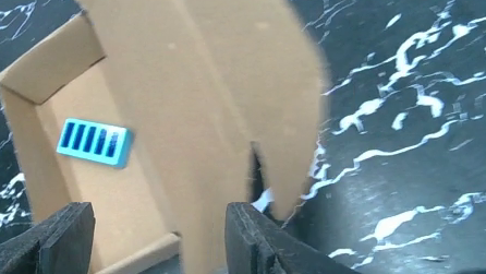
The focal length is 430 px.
Compared to 0.5 inches, is the small blue ribbed block at pixel (87, 141) wider? Return a boolean. Answer: True
If you measured straight from the small blue ribbed block at pixel (87, 141) to the box at pixel (190, 51) with a ruler, what would you get in inches? Answer: 6.4 inches.
